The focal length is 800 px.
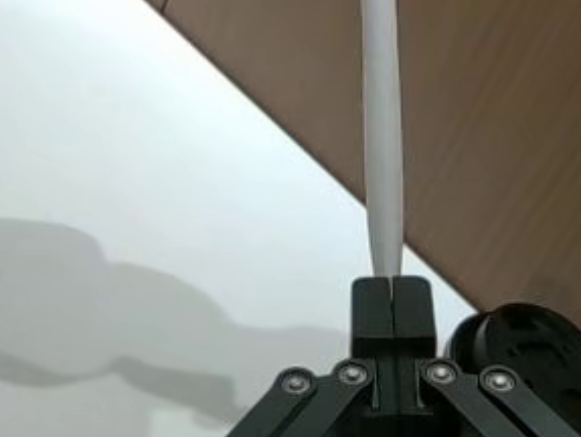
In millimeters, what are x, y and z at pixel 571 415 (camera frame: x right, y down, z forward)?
(119, 82, 340)

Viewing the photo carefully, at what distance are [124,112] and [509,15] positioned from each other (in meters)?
0.291

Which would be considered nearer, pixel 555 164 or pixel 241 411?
pixel 241 411

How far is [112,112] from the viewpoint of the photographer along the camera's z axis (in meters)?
0.596

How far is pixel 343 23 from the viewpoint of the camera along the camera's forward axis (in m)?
0.594

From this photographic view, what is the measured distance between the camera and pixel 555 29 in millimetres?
473

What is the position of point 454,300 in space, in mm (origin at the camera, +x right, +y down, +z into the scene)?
(115, 56, 561)

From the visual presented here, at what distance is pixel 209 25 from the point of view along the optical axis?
2.315ft

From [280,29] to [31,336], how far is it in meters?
0.334

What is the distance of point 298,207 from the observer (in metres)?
0.584

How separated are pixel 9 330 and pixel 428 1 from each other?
1.098ft

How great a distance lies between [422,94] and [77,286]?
0.264m

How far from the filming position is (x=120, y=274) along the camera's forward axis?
47.0cm

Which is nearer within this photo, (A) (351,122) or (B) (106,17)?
(A) (351,122)

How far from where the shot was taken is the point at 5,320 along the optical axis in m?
0.418

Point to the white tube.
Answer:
[381,33]

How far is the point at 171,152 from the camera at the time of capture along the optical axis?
582 mm

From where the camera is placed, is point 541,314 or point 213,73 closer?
point 541,314
